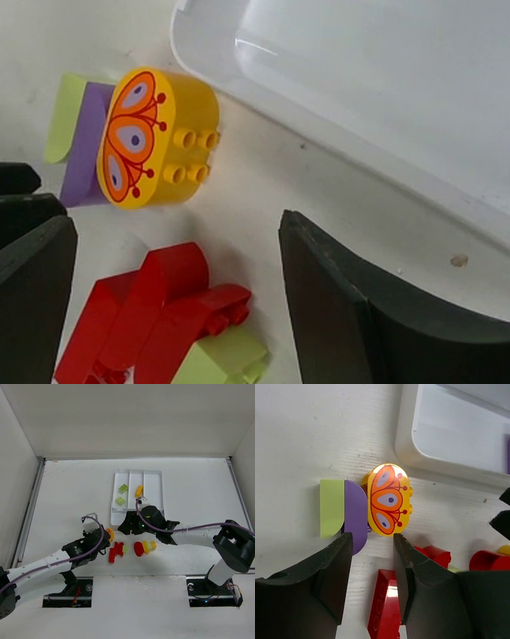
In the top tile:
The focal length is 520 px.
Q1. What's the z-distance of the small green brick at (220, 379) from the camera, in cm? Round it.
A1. 20 centimeters

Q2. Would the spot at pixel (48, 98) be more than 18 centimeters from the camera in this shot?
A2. Yes

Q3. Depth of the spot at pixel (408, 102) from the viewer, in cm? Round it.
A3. 19 centimeters

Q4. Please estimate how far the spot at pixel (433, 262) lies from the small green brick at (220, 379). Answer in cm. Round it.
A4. 9 centimeters

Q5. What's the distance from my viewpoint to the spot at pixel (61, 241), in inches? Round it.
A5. 5 inches

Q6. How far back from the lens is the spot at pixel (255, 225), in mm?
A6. 228 millimeters

